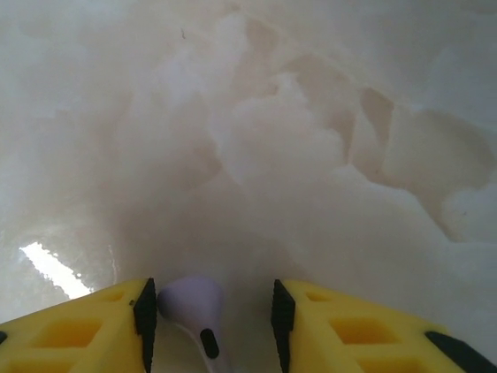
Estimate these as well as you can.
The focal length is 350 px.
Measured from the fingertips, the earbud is 1 cm away.
